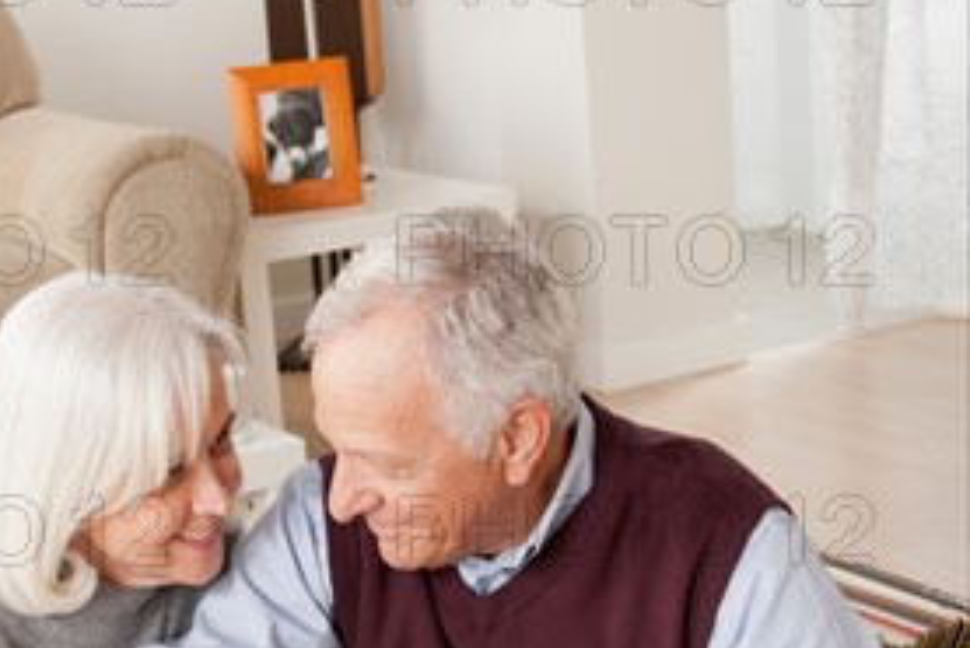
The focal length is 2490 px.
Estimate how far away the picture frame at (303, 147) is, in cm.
470.7
